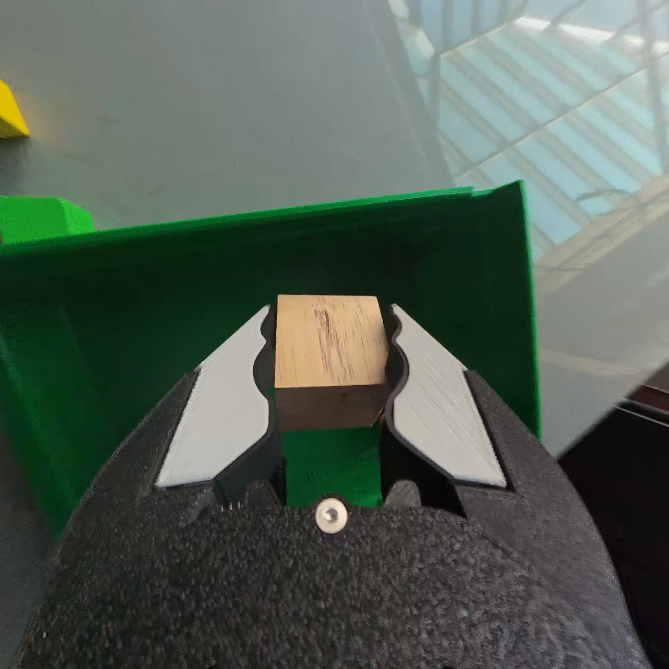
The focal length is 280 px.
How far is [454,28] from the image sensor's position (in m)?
0.233

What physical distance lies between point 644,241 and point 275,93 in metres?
0.444

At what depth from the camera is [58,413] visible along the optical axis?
0.163 metres

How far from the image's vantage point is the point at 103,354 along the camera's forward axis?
0.632ft

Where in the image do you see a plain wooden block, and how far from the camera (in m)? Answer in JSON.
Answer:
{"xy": [329, 347], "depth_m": 0.122}

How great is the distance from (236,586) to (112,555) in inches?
0.99

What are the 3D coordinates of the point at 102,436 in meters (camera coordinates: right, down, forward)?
(-0.158, 0.070, 0.192)

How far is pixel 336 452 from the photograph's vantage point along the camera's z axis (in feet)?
0.835

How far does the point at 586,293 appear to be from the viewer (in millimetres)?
324

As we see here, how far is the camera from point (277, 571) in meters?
0.045

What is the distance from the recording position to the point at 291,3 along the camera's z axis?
7.75 inches

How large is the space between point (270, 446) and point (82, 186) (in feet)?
0.712

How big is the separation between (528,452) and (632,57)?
1.544 feet

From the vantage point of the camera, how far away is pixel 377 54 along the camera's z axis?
0.219m

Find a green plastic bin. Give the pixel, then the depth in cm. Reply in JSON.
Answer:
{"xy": [145, 289], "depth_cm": 19.4}

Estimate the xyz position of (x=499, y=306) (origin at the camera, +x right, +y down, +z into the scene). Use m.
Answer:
(0.107, -0.018, 0.182)

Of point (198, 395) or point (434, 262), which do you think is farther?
point (434, 262)

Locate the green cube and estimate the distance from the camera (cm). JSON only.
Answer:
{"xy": [43, 221], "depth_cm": 15.1}

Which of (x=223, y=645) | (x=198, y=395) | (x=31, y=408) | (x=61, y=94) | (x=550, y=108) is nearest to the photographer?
(x=223, y=645)

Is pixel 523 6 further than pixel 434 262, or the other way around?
pixel 523 6
